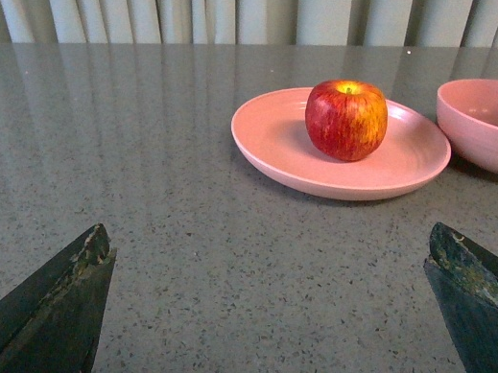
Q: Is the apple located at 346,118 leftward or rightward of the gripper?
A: right
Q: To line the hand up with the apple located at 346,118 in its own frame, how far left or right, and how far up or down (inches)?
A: right by 3.4 in / down by 2.5 in
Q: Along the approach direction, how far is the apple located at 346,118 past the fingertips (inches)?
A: about 8.0 in
